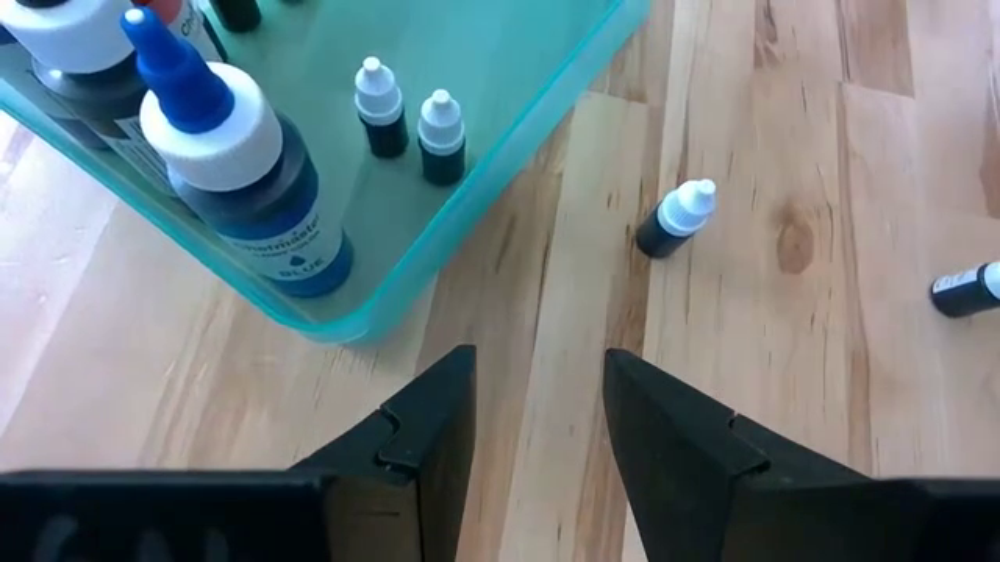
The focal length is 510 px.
Suppose the blue bottle near [230, 147] and the small bottle near [678, 217] swapped spots. In the image, which side of the small bottle near [678, 217] would the blue bottle near [230, 147] then be on: right or left?
(A) left
(B) right
=> (B)
Using a camera frame where z increases straight out from the lens, is the z value of the small bottle near [678, 217] smaller than that of the blue bottle near [230, 147]?
(A) yes
(B) no
=> (B)
